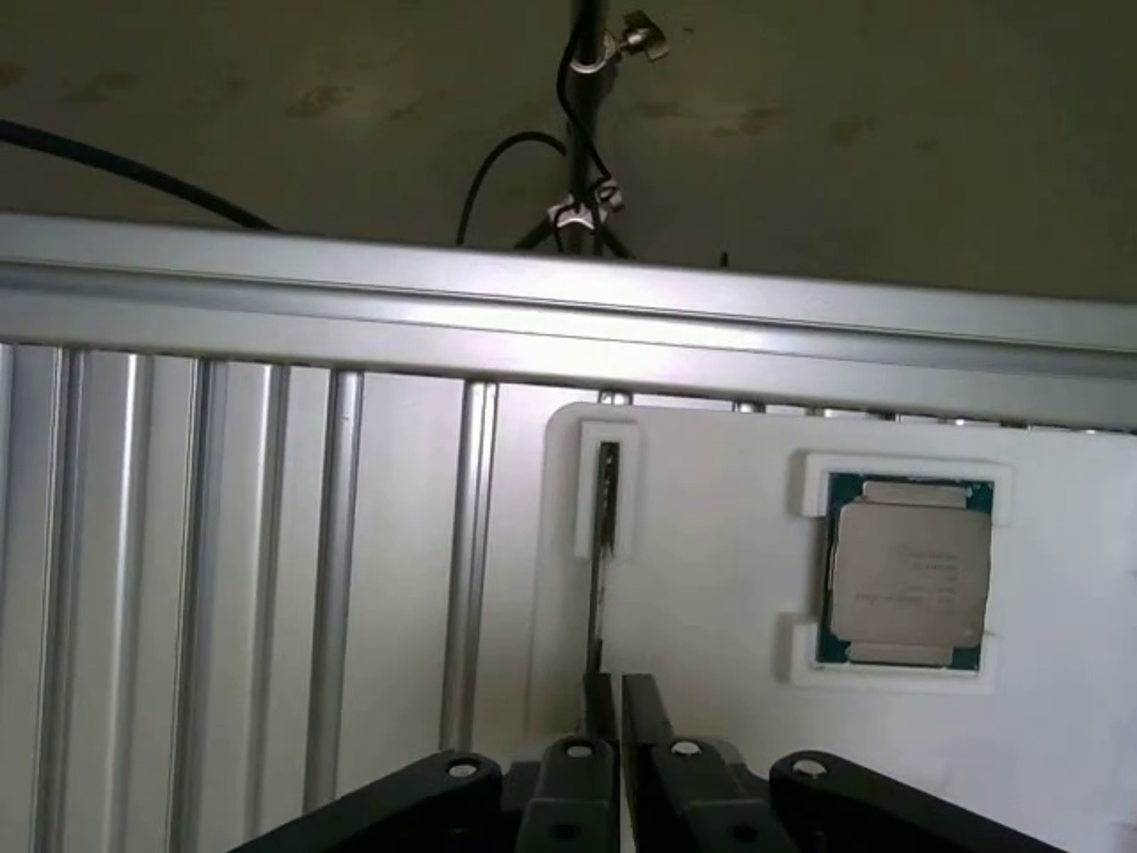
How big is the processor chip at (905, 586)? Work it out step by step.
Physical size ≈ 5.1 cm
Edges: (900, 665), (912, 479)
Apparent size = √((912 − 900)² + (665 − 479)²) = 186 px
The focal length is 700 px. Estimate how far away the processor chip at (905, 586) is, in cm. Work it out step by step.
Depth = focal length × physical size ÷ apparent size = 700 × 5.1 ÷ 186 = 19.2 cm
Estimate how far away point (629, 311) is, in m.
0.207
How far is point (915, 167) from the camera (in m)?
1.062
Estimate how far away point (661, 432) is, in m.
0.200
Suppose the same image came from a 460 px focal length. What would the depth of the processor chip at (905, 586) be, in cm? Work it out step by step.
Depth = focal length × physical size ÷ apparent size = 460 × 5.1 ÷ 186 = 12.6 cm
